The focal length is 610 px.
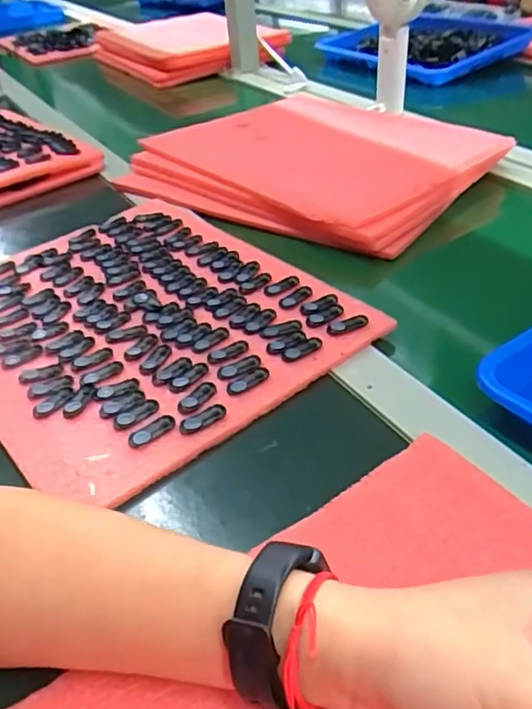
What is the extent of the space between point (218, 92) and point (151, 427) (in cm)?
93.7

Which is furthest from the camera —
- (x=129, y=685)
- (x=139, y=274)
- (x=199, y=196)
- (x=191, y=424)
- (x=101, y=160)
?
(x=101, y=160)

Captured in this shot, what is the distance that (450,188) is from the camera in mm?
617

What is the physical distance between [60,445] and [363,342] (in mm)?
215

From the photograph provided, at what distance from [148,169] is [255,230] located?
0.580 ft

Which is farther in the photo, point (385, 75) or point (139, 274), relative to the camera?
point (385, 75)

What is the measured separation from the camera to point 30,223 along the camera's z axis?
0.730 metres

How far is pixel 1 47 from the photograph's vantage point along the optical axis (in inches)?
61.67

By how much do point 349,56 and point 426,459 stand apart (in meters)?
1.013

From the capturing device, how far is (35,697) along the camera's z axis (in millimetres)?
260

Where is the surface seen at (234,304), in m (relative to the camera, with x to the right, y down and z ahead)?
(-0.024, -0.040, 0.491)

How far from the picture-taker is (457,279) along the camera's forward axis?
2.624 feet

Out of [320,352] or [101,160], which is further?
[101,160]

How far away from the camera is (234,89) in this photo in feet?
3.711

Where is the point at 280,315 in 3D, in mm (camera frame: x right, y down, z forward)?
(12, -30, 473)

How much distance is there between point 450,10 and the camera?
1.371 m

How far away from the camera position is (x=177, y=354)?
0.450 metres

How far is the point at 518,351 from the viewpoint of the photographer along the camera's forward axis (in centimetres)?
39.6

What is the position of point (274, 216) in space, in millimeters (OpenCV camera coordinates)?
(9, -135, 609)

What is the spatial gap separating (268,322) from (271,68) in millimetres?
889

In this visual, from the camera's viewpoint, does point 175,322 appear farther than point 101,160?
No

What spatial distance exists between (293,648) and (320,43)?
118.1 centimetres

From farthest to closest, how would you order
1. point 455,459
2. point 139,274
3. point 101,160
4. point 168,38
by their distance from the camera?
point 168,38 → point 101,160 → point 139,274 → point 455,459
